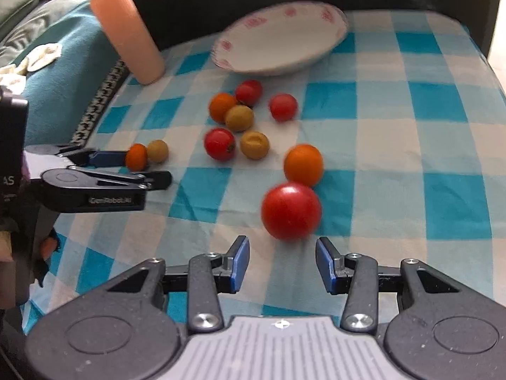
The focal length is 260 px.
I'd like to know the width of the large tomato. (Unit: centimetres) 4
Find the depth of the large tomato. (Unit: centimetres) 17
